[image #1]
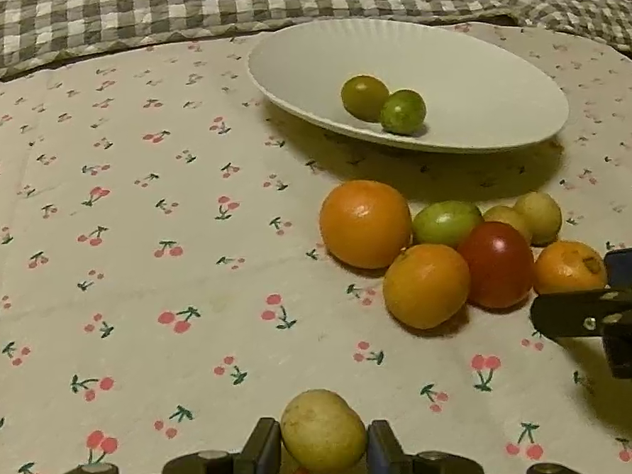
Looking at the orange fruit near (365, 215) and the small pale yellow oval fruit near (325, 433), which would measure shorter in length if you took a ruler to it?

small pale yellow oval fruit

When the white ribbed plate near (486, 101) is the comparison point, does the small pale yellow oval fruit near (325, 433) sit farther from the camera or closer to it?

closer

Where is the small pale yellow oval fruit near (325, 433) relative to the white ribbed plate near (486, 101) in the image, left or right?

left

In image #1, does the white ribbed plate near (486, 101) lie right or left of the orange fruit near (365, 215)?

right

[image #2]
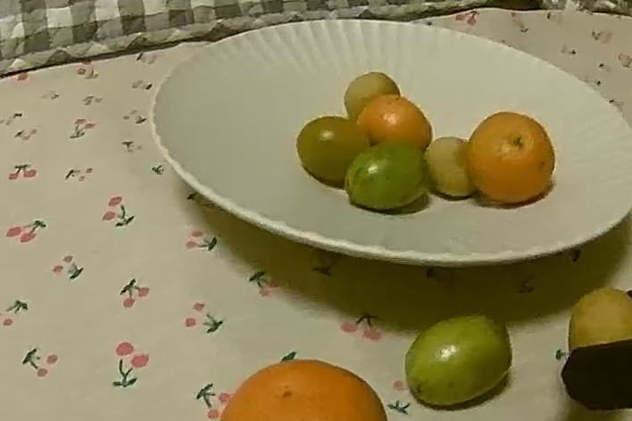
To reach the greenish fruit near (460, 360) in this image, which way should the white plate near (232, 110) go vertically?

down

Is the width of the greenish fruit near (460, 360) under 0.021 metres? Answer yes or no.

No

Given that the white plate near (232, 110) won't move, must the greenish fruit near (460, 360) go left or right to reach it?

left

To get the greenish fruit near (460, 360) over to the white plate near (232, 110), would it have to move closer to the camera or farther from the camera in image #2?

farther

